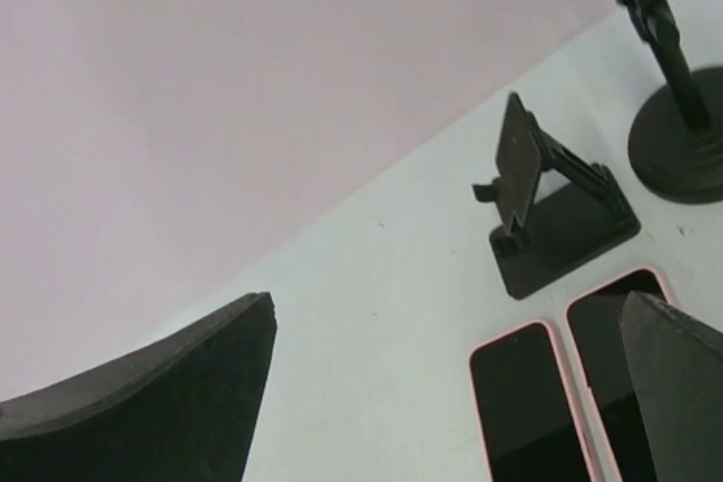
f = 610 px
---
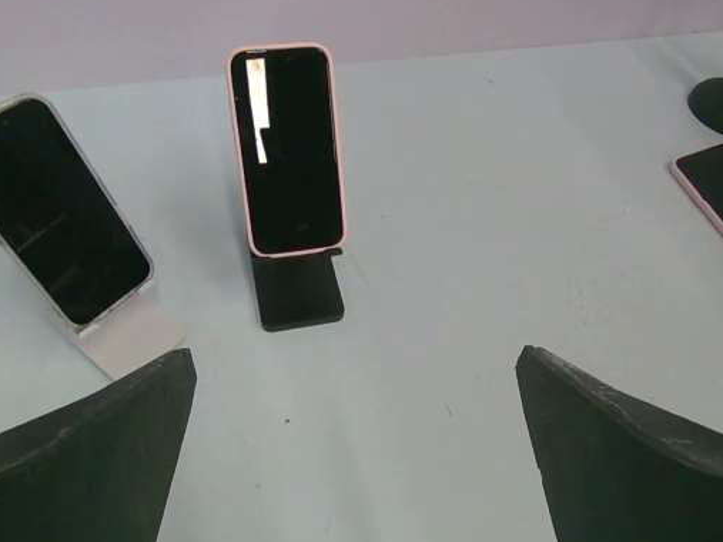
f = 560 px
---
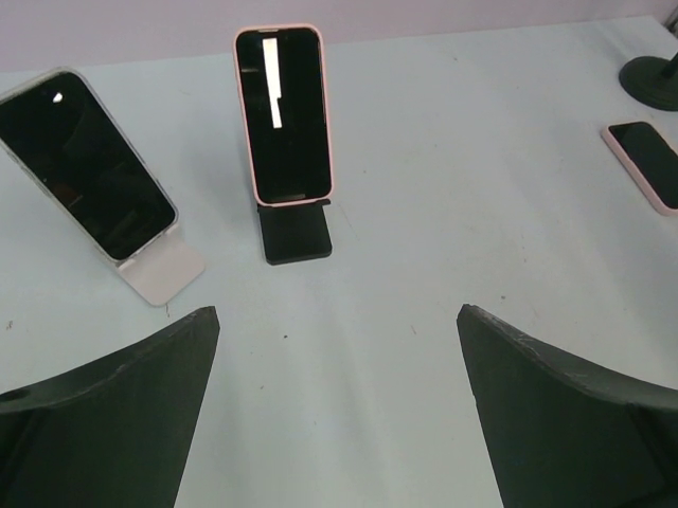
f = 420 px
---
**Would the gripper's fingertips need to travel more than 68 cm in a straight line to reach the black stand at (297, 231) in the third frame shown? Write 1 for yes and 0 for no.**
0

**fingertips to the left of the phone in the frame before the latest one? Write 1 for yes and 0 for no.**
0

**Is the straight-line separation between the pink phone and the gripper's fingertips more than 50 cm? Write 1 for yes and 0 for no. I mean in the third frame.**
0

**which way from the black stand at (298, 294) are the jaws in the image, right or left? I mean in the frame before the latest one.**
right

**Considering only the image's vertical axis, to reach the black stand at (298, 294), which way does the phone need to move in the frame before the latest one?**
down

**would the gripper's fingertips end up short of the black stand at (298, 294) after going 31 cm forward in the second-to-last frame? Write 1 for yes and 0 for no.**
0

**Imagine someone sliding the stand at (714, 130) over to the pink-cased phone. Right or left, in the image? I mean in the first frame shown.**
left

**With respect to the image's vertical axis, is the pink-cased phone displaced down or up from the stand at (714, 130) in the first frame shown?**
down

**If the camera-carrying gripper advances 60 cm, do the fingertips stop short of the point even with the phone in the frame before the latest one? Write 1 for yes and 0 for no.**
0

